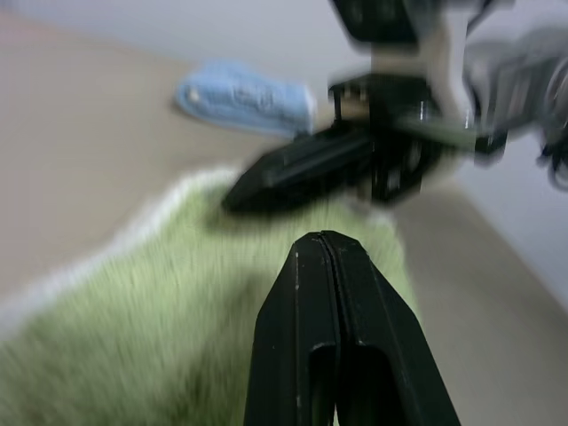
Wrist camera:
Order the spot at pixel x=113, y=311 and the spot at pixel x=508, y=256 by distance to the camera: which is closest?
Answer: It's the spot at pixel x=113, y=311.
Can you tell if the spot at pixel x=379, y=38 is more than 0.08 m away from the camera?
Answer: Yep.
How far away from the viewer does the spot at pixel x=475, y=92 sit?
Answer: The spot at pixel x=475, y=92 sits about 0.168 m away.
How far off is the spot at pixel x=200, y=98 from whoever took this picture?
Answer: Maybe 0.348 m.
is the spot at pixel x=393, y=108 more distant from the lens than the spot at pixel x=513, y=260
Answer: Nope.
What distance is there between the spot at pixel x=508, y=256 and the spot at pixel x=475, y=92?
Answer: The distance is about 0.146 m.
